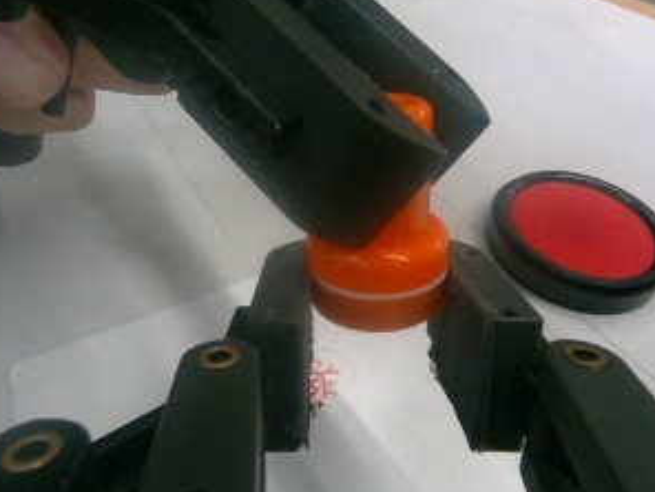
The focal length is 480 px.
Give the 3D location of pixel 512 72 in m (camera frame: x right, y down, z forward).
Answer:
(0.116, -0.109, 0.303)

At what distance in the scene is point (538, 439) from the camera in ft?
0.22

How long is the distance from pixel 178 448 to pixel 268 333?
0.02 m

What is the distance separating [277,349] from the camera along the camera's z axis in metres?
0.07

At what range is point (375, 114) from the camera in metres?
0.06

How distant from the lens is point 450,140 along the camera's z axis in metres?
0.08

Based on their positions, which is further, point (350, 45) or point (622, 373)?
point (350, 45)

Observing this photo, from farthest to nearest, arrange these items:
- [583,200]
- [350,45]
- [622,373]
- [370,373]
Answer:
[583,200] → [370,373] → [350,45] → [622,373]

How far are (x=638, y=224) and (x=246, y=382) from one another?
0.609 ft

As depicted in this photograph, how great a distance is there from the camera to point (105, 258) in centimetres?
18.2

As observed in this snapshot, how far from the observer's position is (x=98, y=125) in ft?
0.80

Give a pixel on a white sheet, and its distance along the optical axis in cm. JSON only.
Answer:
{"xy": [125, 366], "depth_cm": 15.1}

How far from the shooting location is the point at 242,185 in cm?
21.5

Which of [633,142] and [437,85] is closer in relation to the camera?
[437,85]

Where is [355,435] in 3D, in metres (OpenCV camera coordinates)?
(0.008, 0.055, 0.138)

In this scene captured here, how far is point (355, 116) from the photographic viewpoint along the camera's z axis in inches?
2.47

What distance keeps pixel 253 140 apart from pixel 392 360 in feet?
0.35

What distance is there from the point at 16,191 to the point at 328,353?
0.506 feet
